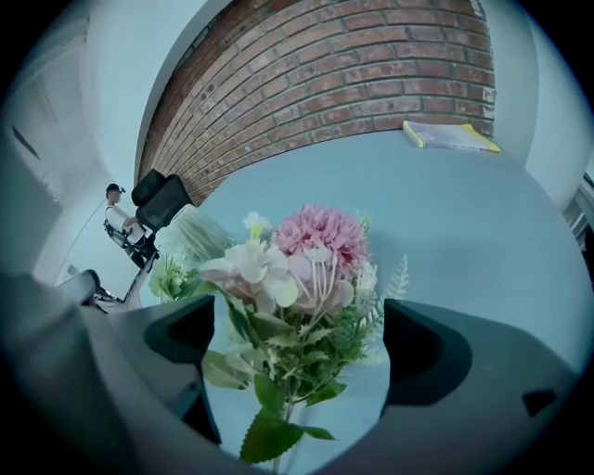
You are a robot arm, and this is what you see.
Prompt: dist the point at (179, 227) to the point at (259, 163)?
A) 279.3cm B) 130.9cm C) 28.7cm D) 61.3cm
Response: D

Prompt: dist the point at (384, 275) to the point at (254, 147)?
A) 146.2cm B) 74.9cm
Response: B

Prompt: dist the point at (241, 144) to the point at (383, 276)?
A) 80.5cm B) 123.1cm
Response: A

